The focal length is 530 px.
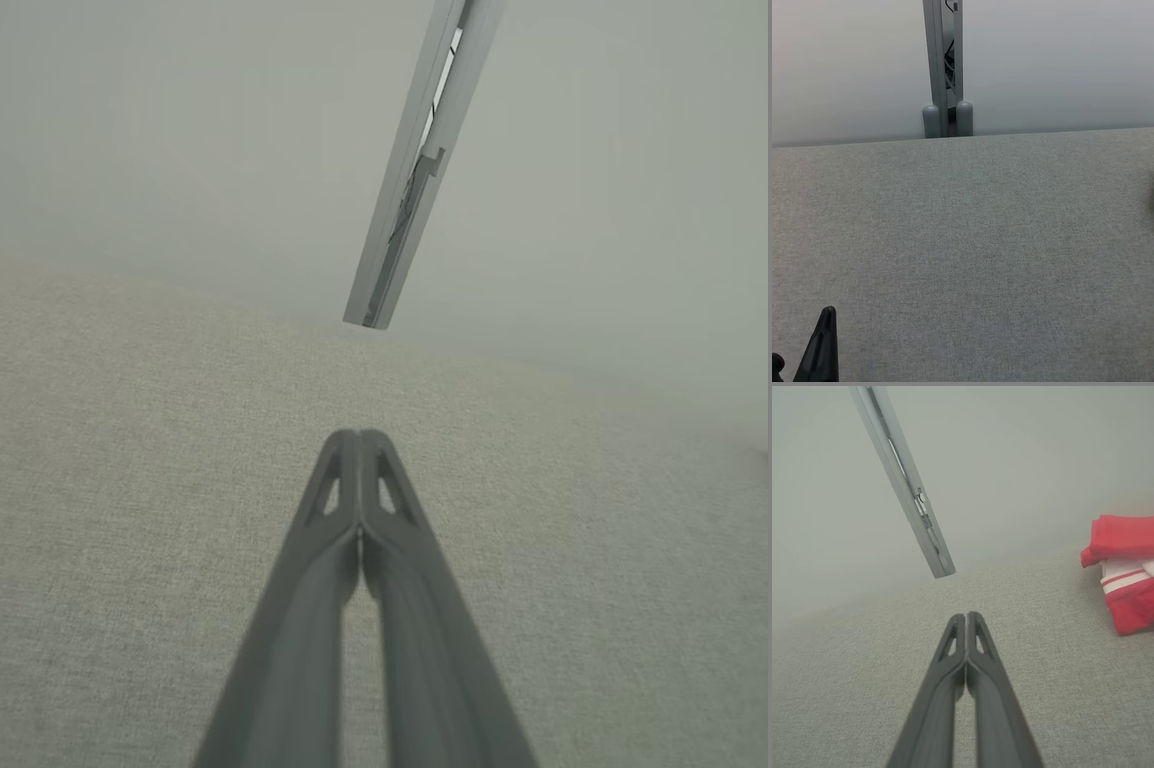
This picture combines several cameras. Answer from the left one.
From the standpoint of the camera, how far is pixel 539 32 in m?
0.602

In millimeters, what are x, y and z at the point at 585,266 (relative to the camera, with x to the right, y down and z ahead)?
(289, -169, 764)

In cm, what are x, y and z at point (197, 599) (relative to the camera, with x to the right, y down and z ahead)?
(-7.1, 8.2, 20.0)

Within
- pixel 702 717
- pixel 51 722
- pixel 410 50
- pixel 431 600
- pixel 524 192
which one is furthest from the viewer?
pixel 524 192

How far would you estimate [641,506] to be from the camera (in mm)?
344

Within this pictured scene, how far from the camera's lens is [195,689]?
0.176 m

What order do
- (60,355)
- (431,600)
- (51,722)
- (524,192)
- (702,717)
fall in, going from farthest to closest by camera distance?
(524,192) > (60,355) > (702,717) > (51,722) > (431,600)

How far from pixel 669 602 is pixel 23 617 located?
29.4cm

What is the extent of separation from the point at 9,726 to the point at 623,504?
324mm

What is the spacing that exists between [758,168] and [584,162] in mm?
240

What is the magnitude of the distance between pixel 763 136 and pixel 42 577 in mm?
881

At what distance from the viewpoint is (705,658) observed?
0.257 meters

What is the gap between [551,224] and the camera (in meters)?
0.728

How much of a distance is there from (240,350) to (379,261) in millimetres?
404

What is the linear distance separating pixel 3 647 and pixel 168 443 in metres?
0.114

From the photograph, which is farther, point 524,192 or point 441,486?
point 524,192

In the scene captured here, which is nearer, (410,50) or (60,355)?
(60,355)

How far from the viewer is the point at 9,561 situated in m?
0.189

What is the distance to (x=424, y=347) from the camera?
47.0cm

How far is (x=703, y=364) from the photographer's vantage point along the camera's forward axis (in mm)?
867

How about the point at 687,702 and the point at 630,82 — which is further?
the point at 630,82

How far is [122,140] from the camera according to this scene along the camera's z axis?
1.955 ft

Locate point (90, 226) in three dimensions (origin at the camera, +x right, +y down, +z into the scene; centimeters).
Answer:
(-37.2, -19.9, 64.7)
